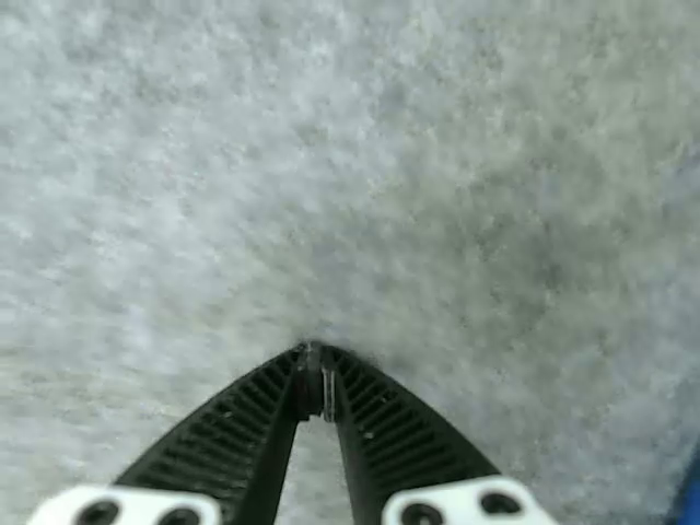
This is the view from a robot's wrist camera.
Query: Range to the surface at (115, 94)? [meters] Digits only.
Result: 0.093
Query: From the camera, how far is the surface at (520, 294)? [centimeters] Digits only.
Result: 11.2
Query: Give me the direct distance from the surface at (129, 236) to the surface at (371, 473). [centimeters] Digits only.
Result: 6.8
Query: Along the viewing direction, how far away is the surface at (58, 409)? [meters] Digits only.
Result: 0.126
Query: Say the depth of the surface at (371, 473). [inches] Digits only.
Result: 3.3
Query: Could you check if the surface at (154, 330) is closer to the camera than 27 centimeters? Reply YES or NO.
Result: YES
